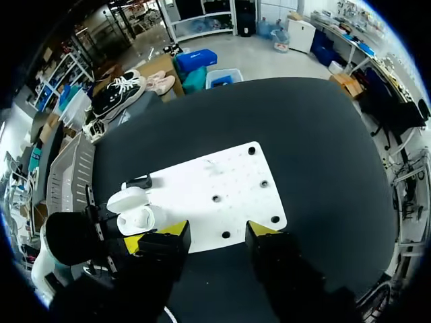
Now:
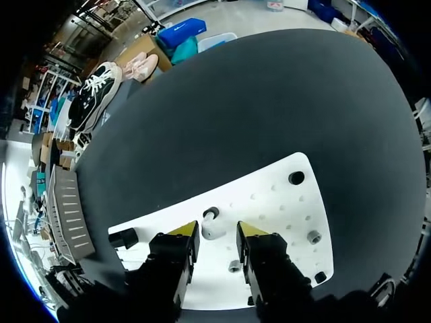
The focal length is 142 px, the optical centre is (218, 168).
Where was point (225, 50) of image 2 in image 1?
[227, 88]
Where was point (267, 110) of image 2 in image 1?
[242, 122]
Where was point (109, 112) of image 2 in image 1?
[129, 112]
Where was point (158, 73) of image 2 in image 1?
[172, 92]
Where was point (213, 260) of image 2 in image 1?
[202, 196]
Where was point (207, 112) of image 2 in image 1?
[212, 120]
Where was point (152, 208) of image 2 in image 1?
[168, 166]
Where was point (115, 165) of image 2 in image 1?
[144, 141]
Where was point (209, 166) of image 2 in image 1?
[208, 145]
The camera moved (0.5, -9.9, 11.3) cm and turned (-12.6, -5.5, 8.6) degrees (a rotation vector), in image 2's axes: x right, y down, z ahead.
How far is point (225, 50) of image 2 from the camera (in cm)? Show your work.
In image 1: (227, 88)
Lens distortion: too large to triangulate
Estimated depth ≈ 14.5 cm
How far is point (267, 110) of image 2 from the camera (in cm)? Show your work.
In image 1: (242, 122)
Lens distortion: too large to triangulate
Estimated depth ≈ 12.8 cm
